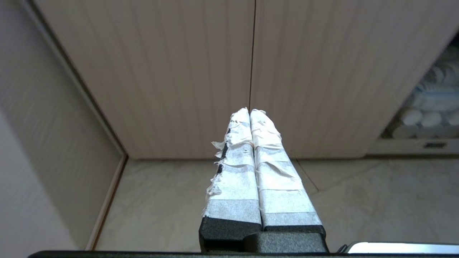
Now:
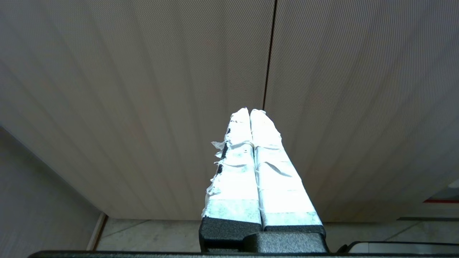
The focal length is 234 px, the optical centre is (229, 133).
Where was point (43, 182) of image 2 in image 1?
[82, 114]
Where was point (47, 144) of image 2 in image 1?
[94, 73]
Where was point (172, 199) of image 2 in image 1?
[183, 131]
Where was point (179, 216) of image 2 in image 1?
[187, 154]
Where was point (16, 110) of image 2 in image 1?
[78, 39]
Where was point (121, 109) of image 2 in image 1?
[154, 36]
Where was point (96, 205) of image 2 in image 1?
[120, 143]
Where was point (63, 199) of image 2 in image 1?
[95, 133]
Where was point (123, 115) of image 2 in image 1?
[154, 42]
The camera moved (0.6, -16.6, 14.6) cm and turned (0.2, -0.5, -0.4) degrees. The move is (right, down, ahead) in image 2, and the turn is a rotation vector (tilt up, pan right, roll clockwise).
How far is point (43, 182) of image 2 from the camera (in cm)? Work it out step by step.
In image 1: (82, 114)
Lens distortion: small
Without the rotation = (82, 114) rotated by (-0.2, 0.5, 0.4) degrees = (85, 114)
Shift in y = 114 − 182 = -68 px
Pixels from centre = 114 − 133 = -19 px
Depth = (focal length × move down − pixels from centre × move ahead) / shift = (234 × (-16.6) − (-19) × 14.6) / (-68) = (-3884.4 − (-277.4)) / (-68) = -3607 / (-68) = 53.0 cm
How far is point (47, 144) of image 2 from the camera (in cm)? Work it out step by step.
In image 1: (94, 73)
Lens distortion: small
Without the rotation = (94, 73) rotated by (-0.2, 0.5, 0.4) degrees = (97, 73)
Shift in y = 73 − 144 = -71 px
Pixels from centre = 73 − 133 = -60 px
Depth = (focal length × move down − pixels from centre × move ahead) / shift = (234 × (-16.6) − (-60) × 14.6) / (-71) = (-3884.4 − (-876)) / (-71) = -3008.4 / (-71) = 42.4 cm
